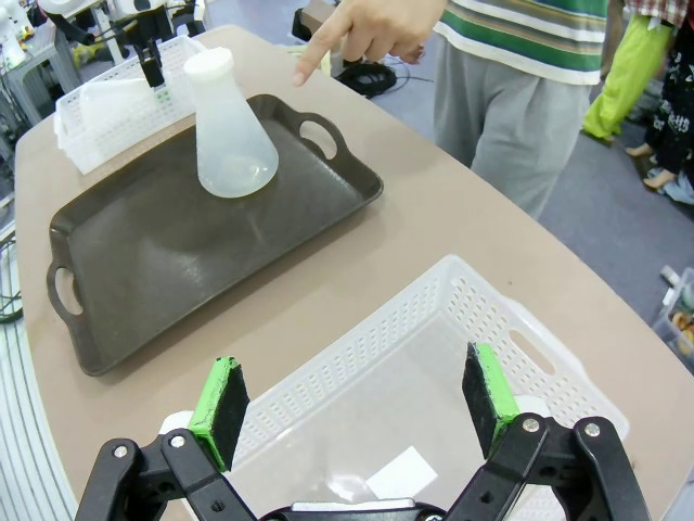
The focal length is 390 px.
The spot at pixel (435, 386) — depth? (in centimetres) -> That's 33.6 cm.
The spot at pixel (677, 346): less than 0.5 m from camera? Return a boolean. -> False
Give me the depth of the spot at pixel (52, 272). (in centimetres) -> Somewhere near 38.4 cm.
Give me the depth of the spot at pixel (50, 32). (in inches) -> The spot at pixel (50, 32) sits about 59.0 in away.
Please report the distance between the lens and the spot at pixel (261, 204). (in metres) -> Its depth is about 0.459 m.
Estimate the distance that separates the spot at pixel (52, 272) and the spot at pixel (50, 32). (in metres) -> 2.254 m or so.
